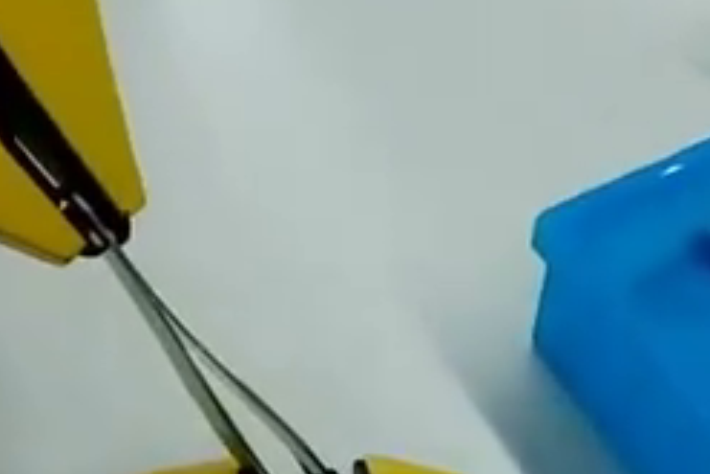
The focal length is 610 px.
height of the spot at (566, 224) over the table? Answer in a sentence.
Its height is 0.051 m.
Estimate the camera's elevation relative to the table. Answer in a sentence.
The camera is at 0.170 m.
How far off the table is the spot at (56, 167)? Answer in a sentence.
Its height is 0.134 m.
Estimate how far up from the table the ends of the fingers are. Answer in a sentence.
The tips are 0.048 m up.
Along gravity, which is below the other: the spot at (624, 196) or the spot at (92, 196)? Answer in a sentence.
The spot at (624, 196) is lower.
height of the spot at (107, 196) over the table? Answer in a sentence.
It's 0.132 m up.
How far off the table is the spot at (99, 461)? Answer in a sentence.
It's 0.000 m up.
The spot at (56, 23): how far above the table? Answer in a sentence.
Its height is 0.149 m.
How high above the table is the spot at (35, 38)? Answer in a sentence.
It's 0.148 m up.
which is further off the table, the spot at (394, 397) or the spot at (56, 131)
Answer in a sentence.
It's the spot at (56, 131).
